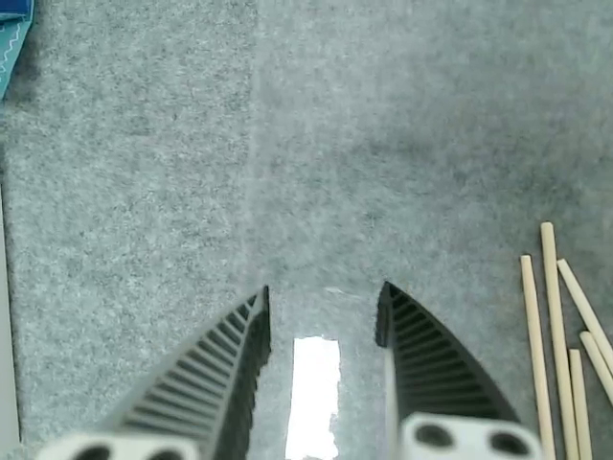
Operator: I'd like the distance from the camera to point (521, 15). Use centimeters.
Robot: 23.2 centimetres
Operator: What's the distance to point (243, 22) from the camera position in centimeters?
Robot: 25.4 centimetres
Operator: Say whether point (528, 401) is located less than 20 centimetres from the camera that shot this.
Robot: no
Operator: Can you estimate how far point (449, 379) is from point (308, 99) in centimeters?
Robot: 19.4 centimetres
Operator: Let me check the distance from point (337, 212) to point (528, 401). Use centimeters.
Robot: 14.8 centimetres
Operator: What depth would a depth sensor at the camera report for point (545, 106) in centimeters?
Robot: 23.2 centimetres
